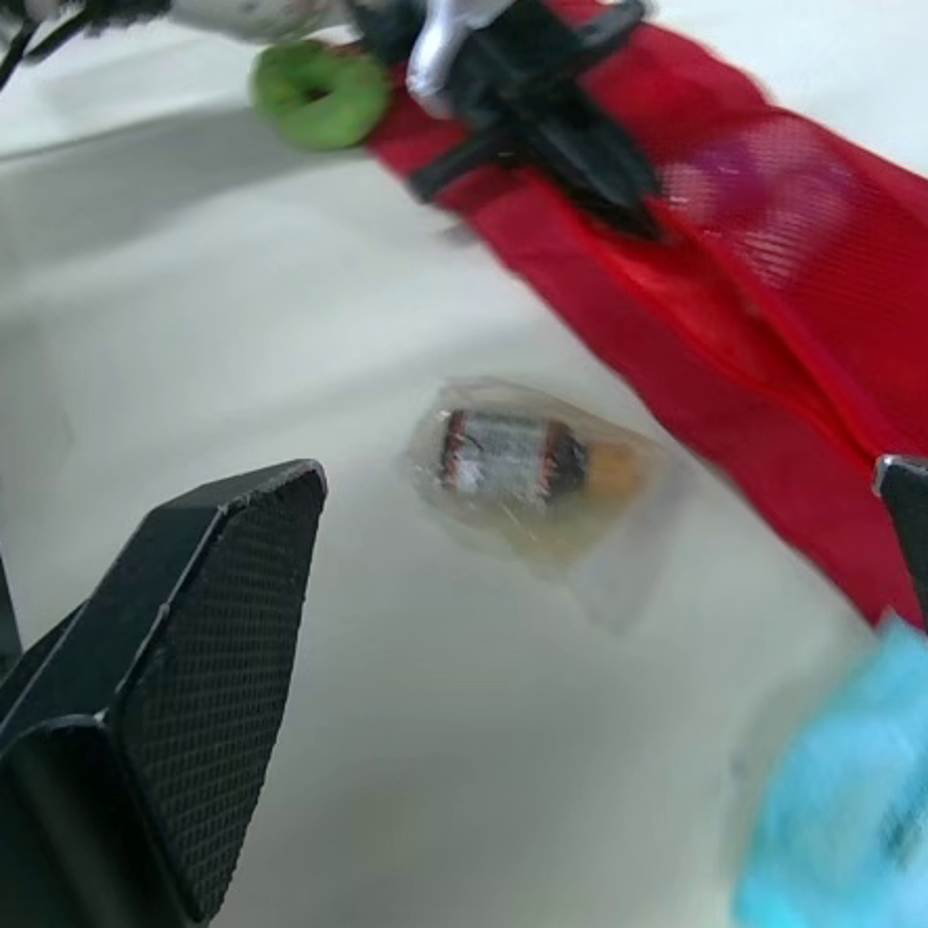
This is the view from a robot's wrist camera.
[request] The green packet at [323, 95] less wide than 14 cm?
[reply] yes
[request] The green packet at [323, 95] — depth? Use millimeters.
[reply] approx. 363 mm
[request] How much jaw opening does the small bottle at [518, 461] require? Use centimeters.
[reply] approx. 3.0 cm
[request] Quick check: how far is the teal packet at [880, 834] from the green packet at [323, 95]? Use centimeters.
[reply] approx. 34.6 cm
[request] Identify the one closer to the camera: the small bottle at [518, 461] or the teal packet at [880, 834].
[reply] the teal packet
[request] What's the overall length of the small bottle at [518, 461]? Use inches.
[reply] approx. 2.6 in
